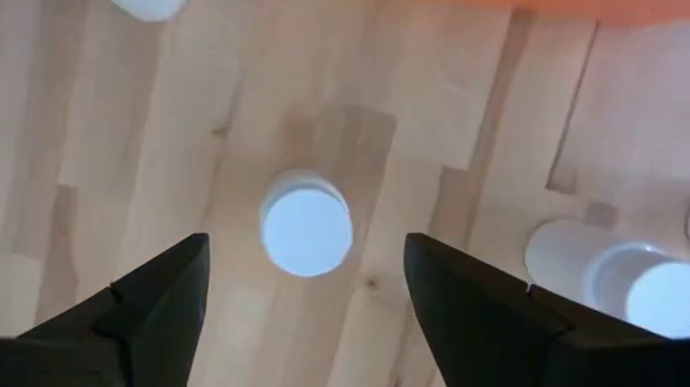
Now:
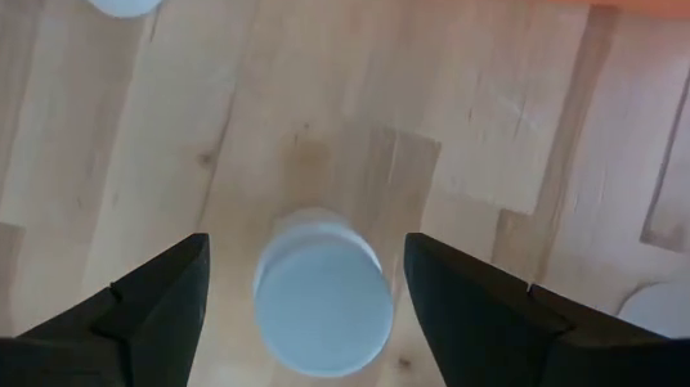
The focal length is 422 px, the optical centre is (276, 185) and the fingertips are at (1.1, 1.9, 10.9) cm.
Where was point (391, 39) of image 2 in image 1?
[360, 36]
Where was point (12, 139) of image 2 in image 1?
[66, 119]
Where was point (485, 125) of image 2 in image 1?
[432, 102]
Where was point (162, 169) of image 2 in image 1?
[185, 140]
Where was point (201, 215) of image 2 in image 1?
[216, 174]
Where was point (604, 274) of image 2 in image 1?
[519, 213]
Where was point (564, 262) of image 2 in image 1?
[490, 205]
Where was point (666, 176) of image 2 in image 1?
[566, 141]
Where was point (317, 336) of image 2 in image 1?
[306, 249]
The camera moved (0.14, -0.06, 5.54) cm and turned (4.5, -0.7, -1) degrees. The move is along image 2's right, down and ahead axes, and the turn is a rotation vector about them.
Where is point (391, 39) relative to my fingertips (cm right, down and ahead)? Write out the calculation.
Same point in image 1: (360, 36)
Lens distortion: small
With the camera's turn undone = (360, 36) rotated by (-4.5, 0.7, 1) degrees = (366, 74)
Disparity in y = 74 - 39 = 35 px
Pixels from centre = 74 - 185 = -111 px
Depth = (focal length * move down - pixels from centre * move ahead) / disparity = (422 * (-0.06) - (-111) * 5.54) / 35 = (-25.32 - (-614.94)) / 35 = 589.62 / 35 = 16.8 cm
Right of the camera = (x - centre x) * depth / focal length = (391 - 276) * 16.8 / 422 = 4.6 cm
Down from the camera = (y - centre y) * depth / focal length = (39 - 185) * 16.8 / 422 = -5.8 cm
Offset = (right, down, depth) - fingertips = (4.6, -5.8, 16.8) - (1.1, 1.9, 10.9) = (3.5, -7.7, 5.9) cm
Would closing now pinch that exact spot? no
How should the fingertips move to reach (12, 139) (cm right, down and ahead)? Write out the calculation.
Same point in image 1: (66, 119)
Lens distortion: small
With the camera's turn undone = (66, 119) rotated by (-4.5, 0.7, 1) degrees = (75, 149)
Disparity in x = 75 - 12 = 63 px
Pixels from centre = 75 - 276 = -201 px
Depth = (focal length * move right - pixels from centre * move ahead) / disparity = (422 * 0.14 - (-201) * 5.54) / 63 = (59.08 - (-1113.54)) / 63 = 1172.62 / 63 = 18.6 cm
Right of the camera: about -11.8 cm
Down from the camera: about -2.1 cm
Offset = (right, down, depth) - fingertips = (-11.8, -2.1, 18.6) - (1.1, 1.9, 10.9) = (-12.9, -4.0, 7.7) cm
Would closing now pinch that exact spot? no
